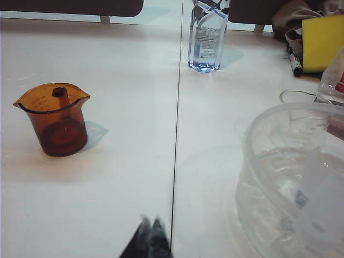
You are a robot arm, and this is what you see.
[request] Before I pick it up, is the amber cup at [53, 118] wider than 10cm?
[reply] No
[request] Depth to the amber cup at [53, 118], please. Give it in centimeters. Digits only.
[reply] 23.8
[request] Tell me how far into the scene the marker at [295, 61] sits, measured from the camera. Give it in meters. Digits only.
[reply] 0.450
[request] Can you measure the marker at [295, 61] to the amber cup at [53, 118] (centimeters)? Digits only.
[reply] 41.4
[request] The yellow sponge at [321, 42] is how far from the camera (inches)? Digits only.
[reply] 16.6
